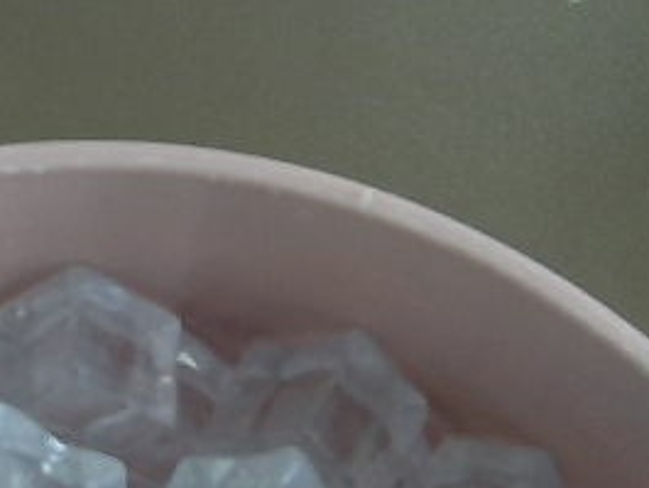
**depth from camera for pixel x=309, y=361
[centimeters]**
around 16.8 centimeters

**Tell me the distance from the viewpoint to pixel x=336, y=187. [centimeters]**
around 13.7 centimeters

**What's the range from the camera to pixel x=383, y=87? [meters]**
around 0.248 meters

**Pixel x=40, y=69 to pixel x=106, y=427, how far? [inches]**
around 4.1 inches

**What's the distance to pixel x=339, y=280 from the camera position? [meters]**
around 0.152 meters

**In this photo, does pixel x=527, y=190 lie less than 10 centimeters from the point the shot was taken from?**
no

